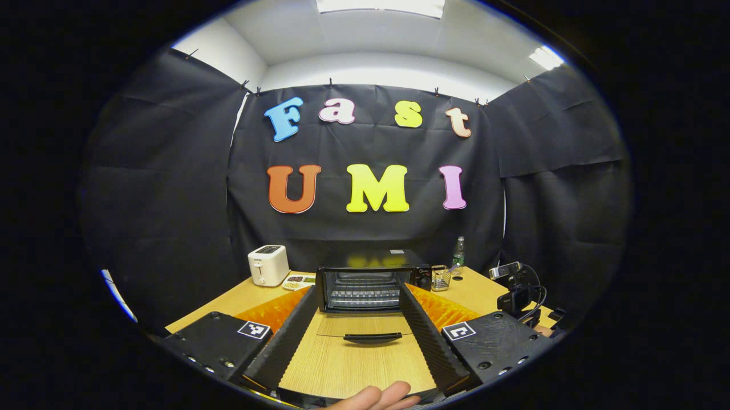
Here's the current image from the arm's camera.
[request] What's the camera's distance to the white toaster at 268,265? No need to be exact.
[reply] 0.61 metres
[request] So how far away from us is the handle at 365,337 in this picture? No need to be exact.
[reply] 0.33 metres
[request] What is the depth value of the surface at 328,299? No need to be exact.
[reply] 0.49 metres
